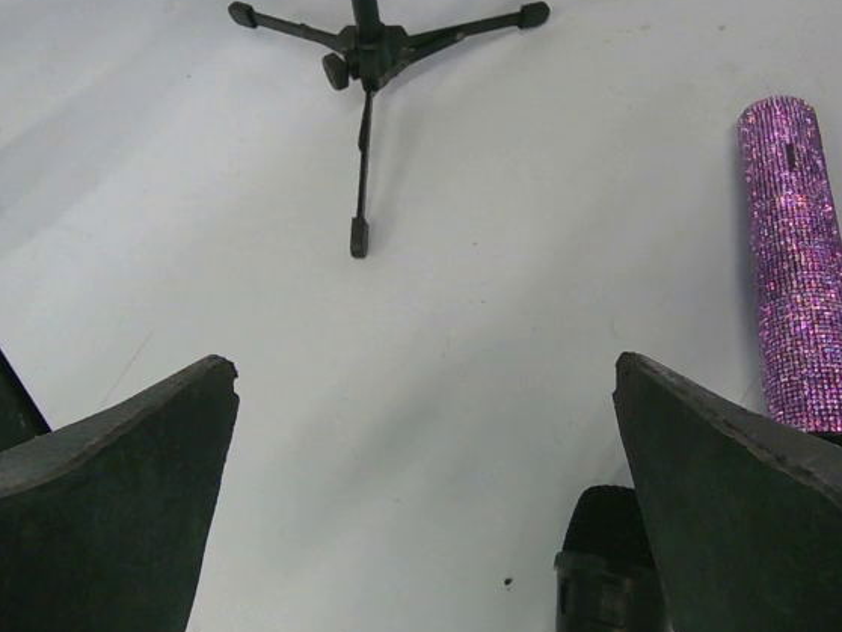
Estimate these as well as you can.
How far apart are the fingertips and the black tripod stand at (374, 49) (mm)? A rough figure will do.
The gap from the gripper tips to the black tripod stand is around 279 mm.

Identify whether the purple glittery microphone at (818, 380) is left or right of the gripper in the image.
From the hand's current position, the purple glittery microphone is to the right.

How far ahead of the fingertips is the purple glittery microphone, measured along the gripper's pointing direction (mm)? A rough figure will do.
Along the tool axis, the purple glittery microphone sits beyond the tool tip by 56 mm.

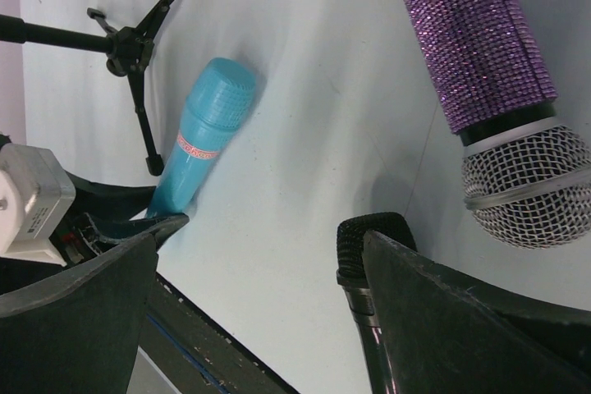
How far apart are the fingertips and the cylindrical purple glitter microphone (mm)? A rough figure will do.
The gap from the gripper tips to the cylindrical purple glitter microphone is around 110 mm.

